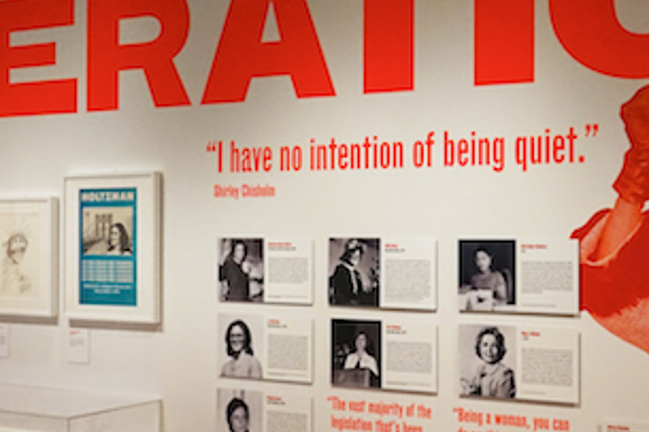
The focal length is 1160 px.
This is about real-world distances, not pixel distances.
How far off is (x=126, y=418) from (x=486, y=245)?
6.08 feet

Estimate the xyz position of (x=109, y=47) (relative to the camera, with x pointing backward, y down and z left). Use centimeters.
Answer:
(-543, -76, 98)

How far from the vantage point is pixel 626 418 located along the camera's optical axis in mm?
4008

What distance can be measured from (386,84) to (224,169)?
0.88 metres

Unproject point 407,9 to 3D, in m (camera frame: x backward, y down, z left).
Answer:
(-4.57, -0.80, -0.33)

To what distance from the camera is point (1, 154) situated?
5840mm

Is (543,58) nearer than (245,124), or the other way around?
(543,58)

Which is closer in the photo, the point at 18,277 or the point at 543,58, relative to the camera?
the point at 543,58

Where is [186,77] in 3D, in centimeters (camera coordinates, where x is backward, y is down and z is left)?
(-520, -60, 60)

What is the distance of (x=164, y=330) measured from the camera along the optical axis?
17.2 ft

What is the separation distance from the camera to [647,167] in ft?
13.2

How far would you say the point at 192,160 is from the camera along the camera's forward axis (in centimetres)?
518

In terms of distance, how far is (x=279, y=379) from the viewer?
15.9 feet

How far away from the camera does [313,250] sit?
4774mm

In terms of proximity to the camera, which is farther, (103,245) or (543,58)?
(103,245)

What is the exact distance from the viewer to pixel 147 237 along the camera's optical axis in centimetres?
525

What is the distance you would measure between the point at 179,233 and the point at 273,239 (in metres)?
0.53

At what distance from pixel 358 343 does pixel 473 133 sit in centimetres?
96

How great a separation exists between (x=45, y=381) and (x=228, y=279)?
122 centimetres

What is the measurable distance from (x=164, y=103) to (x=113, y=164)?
0.41 m

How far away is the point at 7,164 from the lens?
5.81 metres
